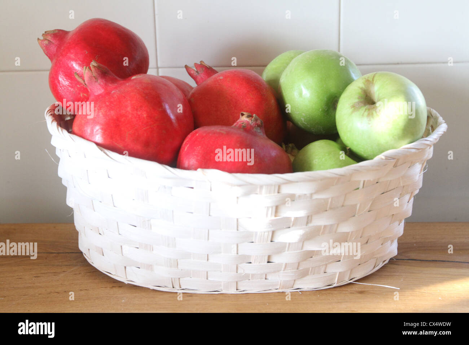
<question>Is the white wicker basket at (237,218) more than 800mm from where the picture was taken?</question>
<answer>no</answer>
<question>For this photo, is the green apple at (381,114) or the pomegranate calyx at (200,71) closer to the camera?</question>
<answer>the green apple</answer>
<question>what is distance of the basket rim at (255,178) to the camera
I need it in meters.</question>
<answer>about 0.495m</answer>
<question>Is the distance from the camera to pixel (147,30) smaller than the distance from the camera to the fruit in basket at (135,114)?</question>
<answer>no</answer>
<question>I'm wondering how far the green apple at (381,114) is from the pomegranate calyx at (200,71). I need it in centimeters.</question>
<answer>about 21.2cm</answer>
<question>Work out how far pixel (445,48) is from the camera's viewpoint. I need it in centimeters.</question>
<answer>about 74.3cm</answer>
